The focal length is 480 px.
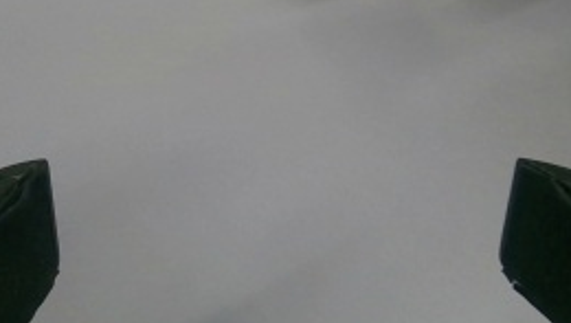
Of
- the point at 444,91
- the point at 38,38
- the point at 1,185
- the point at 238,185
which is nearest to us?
the point at 1,185

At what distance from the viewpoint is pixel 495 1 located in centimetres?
33.6

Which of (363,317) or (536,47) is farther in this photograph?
(536,47)

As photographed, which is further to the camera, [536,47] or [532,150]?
[536,47]

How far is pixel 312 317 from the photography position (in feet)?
0.50

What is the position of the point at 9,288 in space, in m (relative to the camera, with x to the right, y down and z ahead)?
(-0.044, 0.020, 0.071)

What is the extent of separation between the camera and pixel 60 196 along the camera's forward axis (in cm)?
16.3

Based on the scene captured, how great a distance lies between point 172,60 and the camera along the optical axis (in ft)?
0.76

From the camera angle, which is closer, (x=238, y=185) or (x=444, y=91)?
(x=238, y=185)

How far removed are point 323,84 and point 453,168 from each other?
71 millimetres

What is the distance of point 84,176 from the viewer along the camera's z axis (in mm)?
171

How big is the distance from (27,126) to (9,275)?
5.22 inches

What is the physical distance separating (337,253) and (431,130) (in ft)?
0.29

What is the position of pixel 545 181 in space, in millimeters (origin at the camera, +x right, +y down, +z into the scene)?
(40, 3, 80)

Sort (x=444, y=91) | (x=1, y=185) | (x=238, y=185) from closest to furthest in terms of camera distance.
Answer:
(x=1, y=185)
(x=238, y=185)
(x=444, y=91)

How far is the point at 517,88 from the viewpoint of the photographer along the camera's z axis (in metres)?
0.26

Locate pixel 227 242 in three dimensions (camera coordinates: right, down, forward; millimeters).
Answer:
(-20, 28, 164)

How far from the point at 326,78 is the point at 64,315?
162 millimetres

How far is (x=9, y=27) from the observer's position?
227 mm

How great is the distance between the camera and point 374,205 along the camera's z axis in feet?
0.62

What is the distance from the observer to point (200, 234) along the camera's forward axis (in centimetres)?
16.4

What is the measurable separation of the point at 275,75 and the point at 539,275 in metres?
0.17

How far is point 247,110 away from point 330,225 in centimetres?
6.8
